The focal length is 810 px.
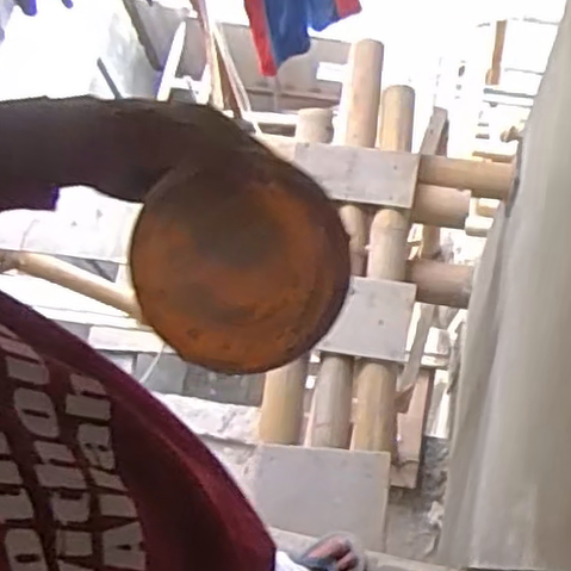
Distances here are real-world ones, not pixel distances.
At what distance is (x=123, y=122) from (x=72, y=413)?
0.667ft

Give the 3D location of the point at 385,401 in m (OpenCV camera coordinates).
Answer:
(0.198, 0.228, 1.579)

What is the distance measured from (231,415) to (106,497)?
1.180 m

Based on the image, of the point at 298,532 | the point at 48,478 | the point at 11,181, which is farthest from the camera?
the point at 298,532

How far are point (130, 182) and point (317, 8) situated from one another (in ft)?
6.675

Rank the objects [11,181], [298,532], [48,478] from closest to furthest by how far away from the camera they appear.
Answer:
[48,478]
[11,181]
[298,532]

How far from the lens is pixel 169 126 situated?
1.745 feet

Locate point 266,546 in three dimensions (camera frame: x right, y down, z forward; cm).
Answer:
(-1.4, 19.5, 60.2)

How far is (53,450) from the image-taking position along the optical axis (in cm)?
38.0

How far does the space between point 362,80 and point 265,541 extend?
1324 millimetres

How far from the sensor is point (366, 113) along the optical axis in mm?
1768

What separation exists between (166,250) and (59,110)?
0.364 feet

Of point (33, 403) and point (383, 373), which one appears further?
point (383, 373)

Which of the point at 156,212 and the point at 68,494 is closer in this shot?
the point at 68,494

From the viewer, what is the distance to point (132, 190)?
21.69 inches

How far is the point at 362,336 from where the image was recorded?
1.591m

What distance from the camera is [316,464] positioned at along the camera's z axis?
61.83 inches

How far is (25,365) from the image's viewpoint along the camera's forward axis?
0.390 meters

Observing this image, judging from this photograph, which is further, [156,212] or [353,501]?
[353,501]

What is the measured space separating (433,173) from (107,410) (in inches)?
58.56

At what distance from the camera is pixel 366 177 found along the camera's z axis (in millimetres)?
1673

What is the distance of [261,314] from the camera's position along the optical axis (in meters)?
0.574

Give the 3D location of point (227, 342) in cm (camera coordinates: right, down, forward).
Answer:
(-4.0, 4.0, 56.7)
